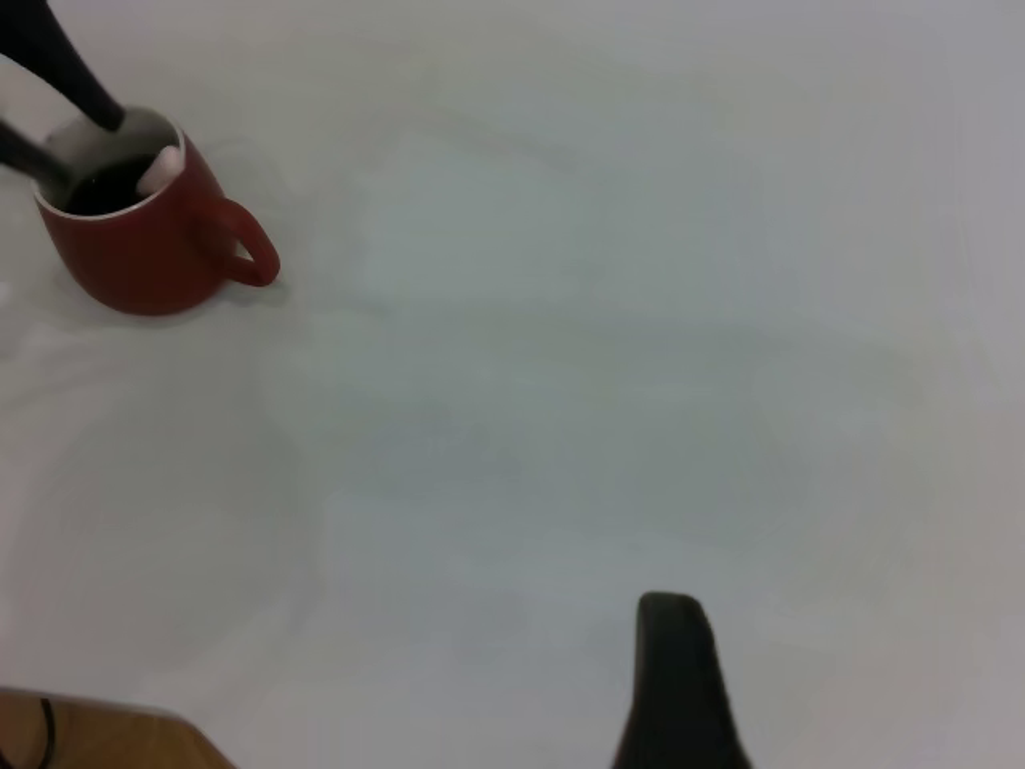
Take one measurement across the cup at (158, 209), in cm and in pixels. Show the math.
Physical size ≈ 9.6 cm
Opposite edges: (75, 279), (208, 169)
Apparent size = √((208 − 75)² + (279 − 169)²) = 173 px
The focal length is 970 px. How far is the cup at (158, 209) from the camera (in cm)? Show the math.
Depth = focal length × physical size / apparent size = 970 × 9.6 / 173 = 53.8 cm
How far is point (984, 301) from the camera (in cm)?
58.5
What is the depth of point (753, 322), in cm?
57.8
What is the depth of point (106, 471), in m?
0.528
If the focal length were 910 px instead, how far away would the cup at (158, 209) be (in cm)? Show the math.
Depth = focal length × physical size / apparent size = 910 × 9.6 / 173 = 50.5 cm
